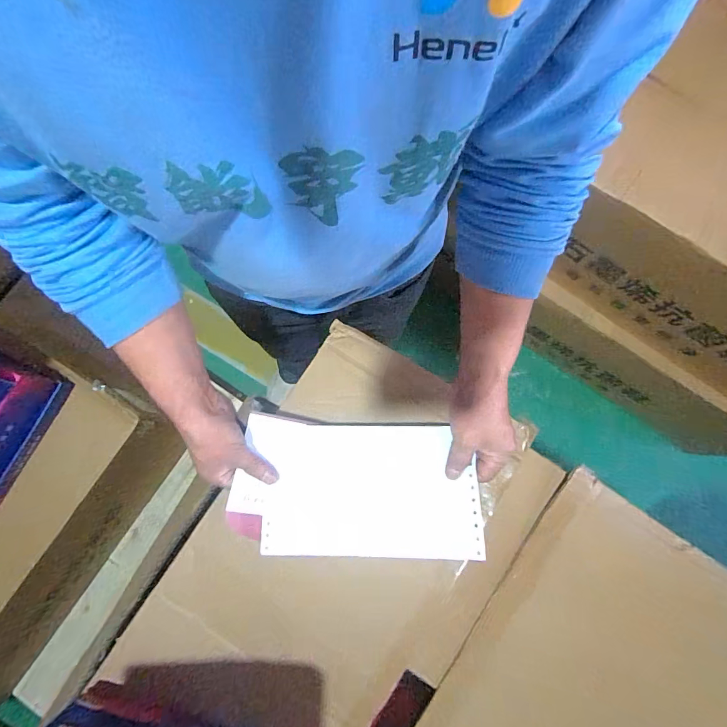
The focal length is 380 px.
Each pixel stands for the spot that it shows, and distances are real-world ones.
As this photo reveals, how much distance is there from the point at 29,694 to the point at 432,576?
4.298 feet

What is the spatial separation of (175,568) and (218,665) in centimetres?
13.1

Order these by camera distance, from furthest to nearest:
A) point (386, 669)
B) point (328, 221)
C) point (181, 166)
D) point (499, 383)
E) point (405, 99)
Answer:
point (386, 669), point (499, 383), point (328, 221), point (181, 166), point (405, 99)

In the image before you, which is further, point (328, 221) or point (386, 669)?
point (386, 669)

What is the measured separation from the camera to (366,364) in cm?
53.0

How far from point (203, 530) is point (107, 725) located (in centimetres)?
19.7

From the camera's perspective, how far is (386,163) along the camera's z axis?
0.225m

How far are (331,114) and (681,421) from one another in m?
1.482

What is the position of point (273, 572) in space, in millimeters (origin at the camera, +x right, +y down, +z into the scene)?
(-117, 272, 496)

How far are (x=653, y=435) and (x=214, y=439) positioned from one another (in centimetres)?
146.2

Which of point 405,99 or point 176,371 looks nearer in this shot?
point 405,99

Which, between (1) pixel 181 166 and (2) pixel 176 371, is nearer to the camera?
(1) pixel 181 166

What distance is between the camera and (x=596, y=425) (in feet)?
4.516

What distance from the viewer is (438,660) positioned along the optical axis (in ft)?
1.470

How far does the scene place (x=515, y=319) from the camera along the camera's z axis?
35.6 cm

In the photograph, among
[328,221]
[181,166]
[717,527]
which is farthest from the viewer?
[717,527]

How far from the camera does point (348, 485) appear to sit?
0.456 m

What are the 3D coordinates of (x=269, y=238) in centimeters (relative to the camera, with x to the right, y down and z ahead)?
(-7.0, -9.4, 28.5)

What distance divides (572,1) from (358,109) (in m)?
0.107

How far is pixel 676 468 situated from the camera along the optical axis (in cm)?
125.0

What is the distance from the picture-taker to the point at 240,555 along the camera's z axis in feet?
1.613

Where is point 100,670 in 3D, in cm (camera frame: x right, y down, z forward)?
(-31.0, 36.1, 44.8)

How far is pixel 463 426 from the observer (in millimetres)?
388
